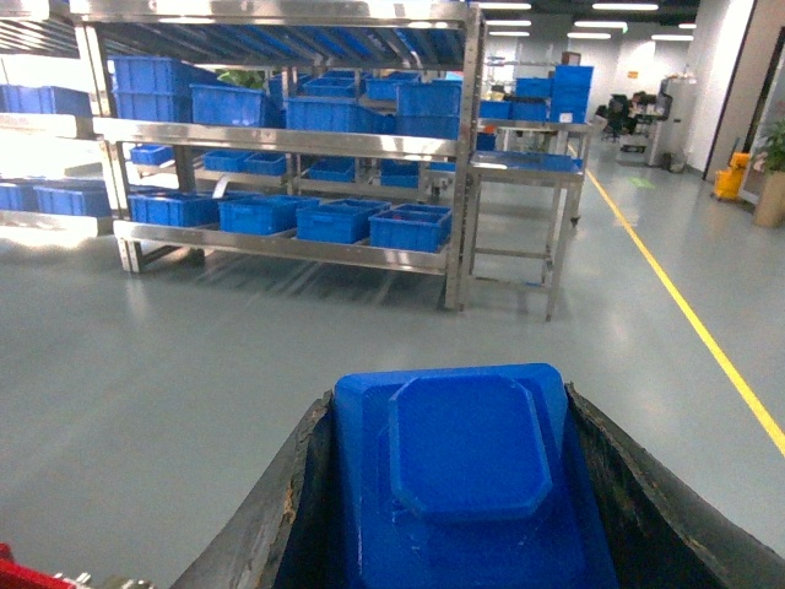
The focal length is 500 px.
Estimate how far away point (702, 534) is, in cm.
6.2
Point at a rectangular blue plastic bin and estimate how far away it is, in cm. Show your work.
Location: (218, 104)
Edges: (235, 125), (237, 87)
Apparent size = √((237 - 235)² + (125 - 87)²) = 38 px
Real size ≈ 15.8 cm
Distance from the camera = focal length · real size / apparent size = 500 · 15.8 / 38 = 207.9 cm
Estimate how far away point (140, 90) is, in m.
2.230
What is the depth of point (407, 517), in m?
0.074
